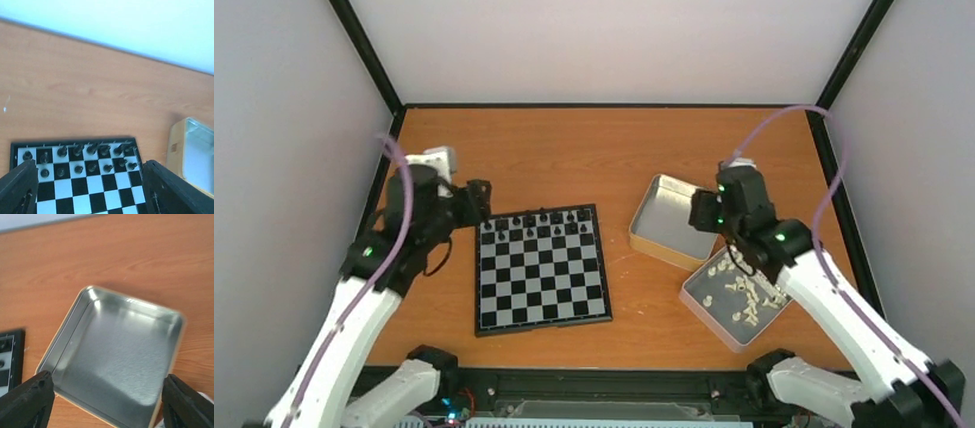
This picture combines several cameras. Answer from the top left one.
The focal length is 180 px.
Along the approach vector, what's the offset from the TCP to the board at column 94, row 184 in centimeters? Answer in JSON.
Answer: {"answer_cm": 17.4}
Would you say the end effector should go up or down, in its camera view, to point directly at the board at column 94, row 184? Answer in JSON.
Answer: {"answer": "down"}
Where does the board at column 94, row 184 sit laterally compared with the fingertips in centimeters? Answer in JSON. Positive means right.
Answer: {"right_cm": 0.9}
